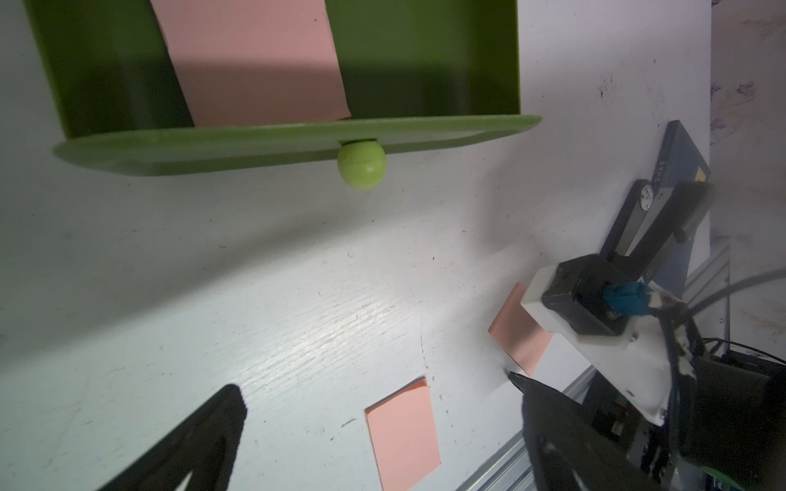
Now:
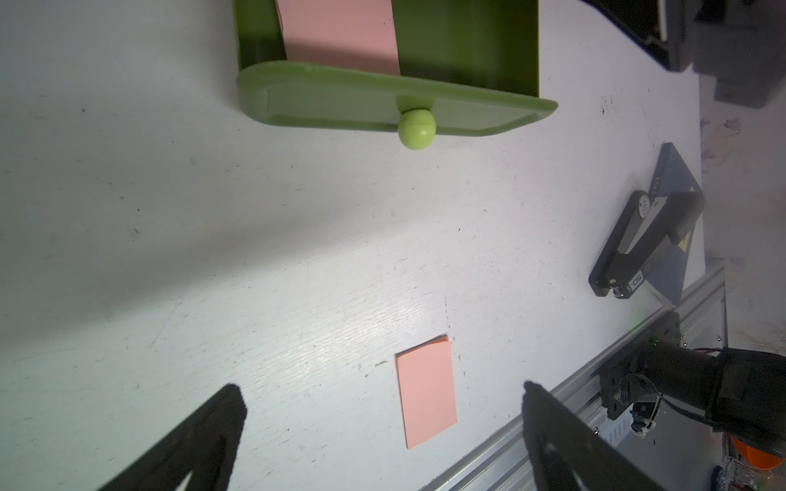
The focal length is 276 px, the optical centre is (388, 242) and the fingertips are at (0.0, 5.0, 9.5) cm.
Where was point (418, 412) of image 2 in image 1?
[396, 465]
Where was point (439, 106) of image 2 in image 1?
[385, 138]
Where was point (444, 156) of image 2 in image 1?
[408, 175]
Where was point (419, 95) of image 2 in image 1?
[356, 136]
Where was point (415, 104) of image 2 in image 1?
[355, 138]
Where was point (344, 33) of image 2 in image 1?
[260, 41]
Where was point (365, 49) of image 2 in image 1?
[291, 59]
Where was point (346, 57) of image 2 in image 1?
[266, 73]
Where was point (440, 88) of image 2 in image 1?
[382, 125]
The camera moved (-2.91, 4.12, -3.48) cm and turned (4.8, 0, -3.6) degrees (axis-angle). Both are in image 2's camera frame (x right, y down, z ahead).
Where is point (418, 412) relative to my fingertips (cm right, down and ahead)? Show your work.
In image 1: (396, 465)
Lens distortion: small
Corrected for the turn = (396, 465) rotated by (-4.8, 0, 3.6) degrees = (381, 506)
Disparity in y = 506 - 412 = 94 px
Pixels from centre = 506 - 242 = 264 px
Depth = (focal length · move down - pixels from centre · move ahead) / disparity = (276 · 4.12 - 264 · (-3.48)) / 94 = (1137.12 - (-918.72)) / 94 = 2055.84 / 94 = 21.9 cm
Right of the camera ≈ 2.4 cm
Down from the camera ≈ 12.7 cm
From the fingertips = (right, down, depth) - fingertips = (2.4, 12.7, 21.9) - (0.0, 5.0, 9.5) = (2.4, 7.7, 12.4) cm
Is that point where the fingertips would close? no
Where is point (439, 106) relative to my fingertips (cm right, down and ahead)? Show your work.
In image 1: (385, 138)
Lens distortion: small
Corrected for the turn = (385, 138) rotated by (-4.8, 0, 3.6) degrees = (391, 164)
Disparity in y = 164 - 106 = 58 px
Pixels from centre = 164 - 242 = -78 px
Depth = (focal length · move down - pixels from centre · move ahead) / disparity = (276 · 4.12 - (-78) · (-3.48)) / 58 = (1137.12 - 271.44) / 58 = 865.68 / 58 = 14.9 cm
Right of the camera ≈ 2.8 cm
Down from the camera ≈ -7.0 cm
From the fingertips = (right, down, depth) - fingertips = (2.8, -7.0, 14.9) - (0.0, 5.0, 9.5) = (2.8, -12.0, 5.4) cm
Is that point where the fingertips would close? no
